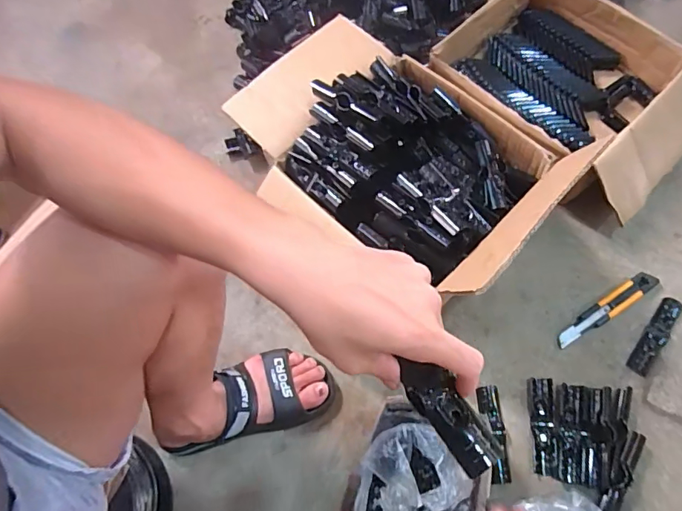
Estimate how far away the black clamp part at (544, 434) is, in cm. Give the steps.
Opposite edges: (539, 378), (546, 476)
Actual span: about 14.1 cm
Span in the image = sqrt((546 - 539)^2 + (476 - 378)^2) = 98 px
Focal length: about 490 px
Distance from the camera = focal length * actual span / span in the image = 490 * 14.1 / 98 = 70.5 cm
